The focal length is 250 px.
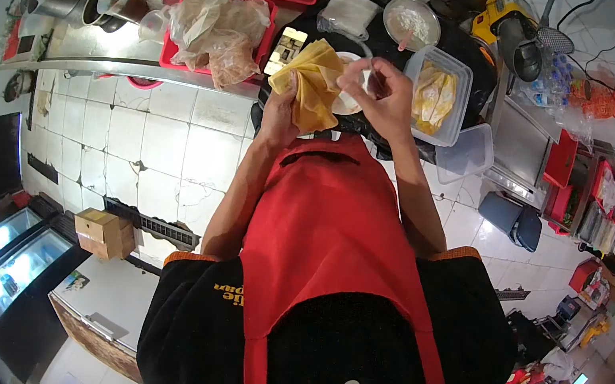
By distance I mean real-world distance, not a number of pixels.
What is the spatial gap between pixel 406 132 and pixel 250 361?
0.34 m

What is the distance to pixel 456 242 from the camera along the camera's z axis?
1.83 metres

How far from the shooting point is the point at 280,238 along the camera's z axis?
0.29m

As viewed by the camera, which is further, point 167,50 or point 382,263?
point 167,50

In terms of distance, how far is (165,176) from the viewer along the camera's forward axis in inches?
61.62

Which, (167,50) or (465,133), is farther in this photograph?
(465,133)

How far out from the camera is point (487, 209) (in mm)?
1668

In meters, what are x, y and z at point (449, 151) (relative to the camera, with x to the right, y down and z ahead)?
(0.447, -0.126, 0.674)

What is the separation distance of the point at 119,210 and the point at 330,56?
6.992 ft

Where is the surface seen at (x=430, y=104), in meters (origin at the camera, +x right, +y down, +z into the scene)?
(0.306, -0.218, 0.532)

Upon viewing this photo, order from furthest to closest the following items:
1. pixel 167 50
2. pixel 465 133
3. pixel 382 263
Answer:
1. pixel 465 133
2. pixel 167 50
3. pixel 382 263

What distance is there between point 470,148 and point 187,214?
1729 mm

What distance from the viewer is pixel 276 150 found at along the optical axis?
399mm

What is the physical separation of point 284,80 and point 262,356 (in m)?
0.35

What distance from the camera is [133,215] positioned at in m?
1.63

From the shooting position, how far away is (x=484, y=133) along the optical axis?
0.64 meters

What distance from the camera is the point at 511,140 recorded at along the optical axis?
0.77 metres

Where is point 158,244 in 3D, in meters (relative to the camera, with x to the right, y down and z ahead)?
(-1.206, 0.428, 1.692)

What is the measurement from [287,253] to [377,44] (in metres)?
0.63

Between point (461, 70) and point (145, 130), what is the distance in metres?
1.88

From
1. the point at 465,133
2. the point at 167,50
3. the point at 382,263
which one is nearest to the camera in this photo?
the point at 382,263

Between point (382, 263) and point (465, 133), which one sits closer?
point (382, 263)

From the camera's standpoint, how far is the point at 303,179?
1.278 ft
